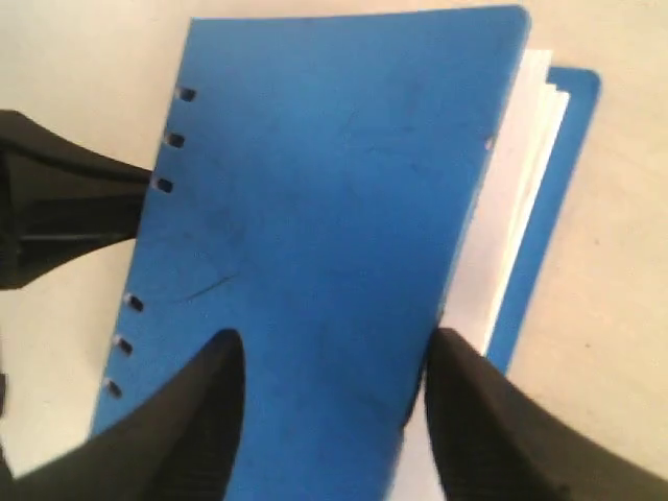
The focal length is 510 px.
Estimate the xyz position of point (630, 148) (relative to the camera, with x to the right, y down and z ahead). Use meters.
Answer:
(0.077, -0.021, 0.135)

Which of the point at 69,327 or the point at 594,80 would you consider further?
the point at 69,327

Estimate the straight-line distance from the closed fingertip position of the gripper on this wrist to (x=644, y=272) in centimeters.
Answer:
8.2

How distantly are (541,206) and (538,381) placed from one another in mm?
49

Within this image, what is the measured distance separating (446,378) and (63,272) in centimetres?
29.4

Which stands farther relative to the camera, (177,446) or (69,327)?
(69,327)

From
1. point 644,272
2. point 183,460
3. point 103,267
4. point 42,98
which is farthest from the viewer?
point 42,98

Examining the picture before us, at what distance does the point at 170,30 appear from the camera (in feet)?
0.921

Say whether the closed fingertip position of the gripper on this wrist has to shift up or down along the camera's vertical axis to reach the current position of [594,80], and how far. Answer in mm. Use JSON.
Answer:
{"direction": "up", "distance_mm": 73}

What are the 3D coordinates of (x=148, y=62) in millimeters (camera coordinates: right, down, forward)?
(-103, -94, 290)

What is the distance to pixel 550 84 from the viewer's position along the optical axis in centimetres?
14.8

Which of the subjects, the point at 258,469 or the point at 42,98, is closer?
the point at 258,469

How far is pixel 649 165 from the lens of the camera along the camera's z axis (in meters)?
0.131

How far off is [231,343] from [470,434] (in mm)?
54

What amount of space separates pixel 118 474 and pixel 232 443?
0.036 meters

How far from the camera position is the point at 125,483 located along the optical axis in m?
0.062

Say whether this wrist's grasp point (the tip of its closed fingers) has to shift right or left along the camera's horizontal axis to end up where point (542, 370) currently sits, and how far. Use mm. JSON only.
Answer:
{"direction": "right", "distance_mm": 58}

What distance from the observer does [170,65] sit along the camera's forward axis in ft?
0.910

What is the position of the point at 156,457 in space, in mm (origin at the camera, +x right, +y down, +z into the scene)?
(-23, 30, 69)

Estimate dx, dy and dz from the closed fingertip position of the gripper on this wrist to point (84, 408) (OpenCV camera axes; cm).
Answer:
(-13.8, 6.8, 16.9)

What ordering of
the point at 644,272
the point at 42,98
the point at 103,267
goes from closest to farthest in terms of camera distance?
the point at 644,272, the point at 103,267, the point at 42,98

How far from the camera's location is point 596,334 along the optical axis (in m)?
0.135

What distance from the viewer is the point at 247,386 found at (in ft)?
0.344

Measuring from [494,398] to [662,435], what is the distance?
7.0cm

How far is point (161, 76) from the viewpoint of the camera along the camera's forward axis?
28.1 cm

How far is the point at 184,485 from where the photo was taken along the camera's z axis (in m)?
0.064

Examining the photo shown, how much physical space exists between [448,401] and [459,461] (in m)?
0.015
